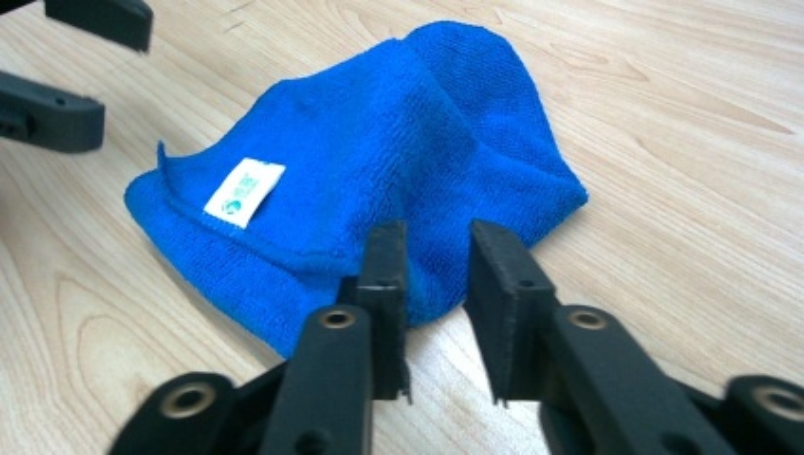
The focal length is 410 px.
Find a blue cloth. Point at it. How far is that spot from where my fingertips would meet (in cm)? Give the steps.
Where the fingertips would meet: pixel (433, 251), depth ≈ 11.2 cm
Blue cloth: pixel (380, 179), depth ≈ 14.2 cm
Forward = object depth - fingertip depth = 14.2 - 11.2 = 3.0 cm
Right of the fingertips ≈ -1.6 cm
Down from the fingertips ≈ -2.3 cm
Total distance = sqrt(forward^2 + right^2 + down^2) = sqrt(3.0^2 + (-1.6)^2 + (-2.3)^2) = 4.1 cm
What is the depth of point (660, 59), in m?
0.243
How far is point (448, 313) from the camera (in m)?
0.159
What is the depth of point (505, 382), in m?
0.076
